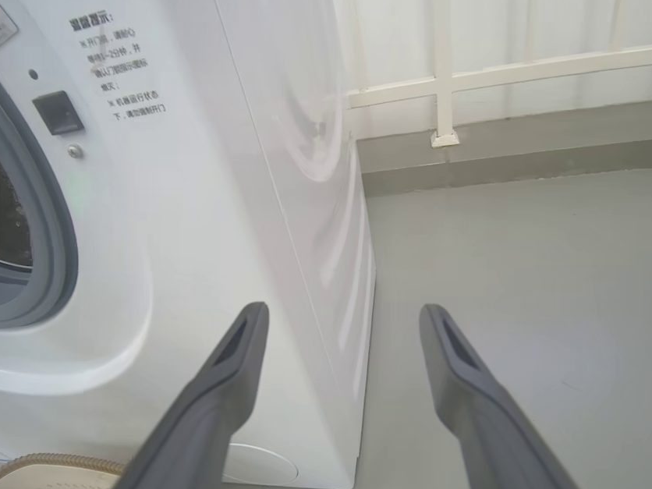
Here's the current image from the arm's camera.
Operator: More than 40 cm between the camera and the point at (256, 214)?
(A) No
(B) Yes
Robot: A
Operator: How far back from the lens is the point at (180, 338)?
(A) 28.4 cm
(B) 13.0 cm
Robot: A
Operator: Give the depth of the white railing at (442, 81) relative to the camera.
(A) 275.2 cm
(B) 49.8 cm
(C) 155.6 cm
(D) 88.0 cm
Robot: D
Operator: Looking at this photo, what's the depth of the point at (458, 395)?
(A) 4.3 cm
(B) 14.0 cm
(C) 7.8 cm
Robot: C
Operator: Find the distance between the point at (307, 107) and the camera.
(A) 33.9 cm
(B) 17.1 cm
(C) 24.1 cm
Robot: A
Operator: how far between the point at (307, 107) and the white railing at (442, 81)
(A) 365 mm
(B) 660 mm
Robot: B
